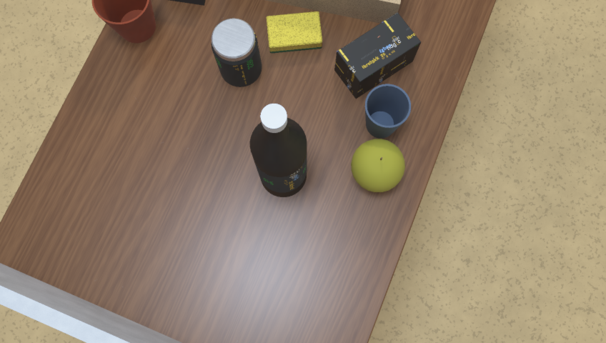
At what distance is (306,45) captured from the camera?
1002mm

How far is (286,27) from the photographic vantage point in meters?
1.003

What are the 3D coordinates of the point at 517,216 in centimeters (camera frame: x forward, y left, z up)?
(173.6, -62.6, -13.2)

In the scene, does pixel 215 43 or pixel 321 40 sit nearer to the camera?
pixel 215 43

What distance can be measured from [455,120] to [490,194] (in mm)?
246

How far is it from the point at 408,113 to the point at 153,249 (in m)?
0.452

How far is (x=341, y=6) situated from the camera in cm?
100.3

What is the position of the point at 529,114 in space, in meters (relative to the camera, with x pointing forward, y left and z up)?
(1.806, -0.689, 0.172)

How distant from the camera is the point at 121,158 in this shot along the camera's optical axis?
97.9cm

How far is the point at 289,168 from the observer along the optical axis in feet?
2.562

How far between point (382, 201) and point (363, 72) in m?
0.208

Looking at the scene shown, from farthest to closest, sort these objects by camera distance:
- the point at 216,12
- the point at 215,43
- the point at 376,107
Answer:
the point at 216,12 → the point at 376,107 → the point at 215,43

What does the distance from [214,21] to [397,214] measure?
1.499 feet

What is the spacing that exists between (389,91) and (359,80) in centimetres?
5.0

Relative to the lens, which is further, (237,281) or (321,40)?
(321,40)

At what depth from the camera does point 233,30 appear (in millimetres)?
901

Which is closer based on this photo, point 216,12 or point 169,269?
point 169,269

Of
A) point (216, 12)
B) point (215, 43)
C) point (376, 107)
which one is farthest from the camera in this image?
point (216, 12)

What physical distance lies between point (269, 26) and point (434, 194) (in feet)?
3.034

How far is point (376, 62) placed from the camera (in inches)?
36.71

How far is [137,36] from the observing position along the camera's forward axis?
99.2 centimetres

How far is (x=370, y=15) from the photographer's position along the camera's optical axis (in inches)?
39.85

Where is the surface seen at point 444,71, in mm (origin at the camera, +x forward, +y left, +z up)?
(1011, -241, 171)
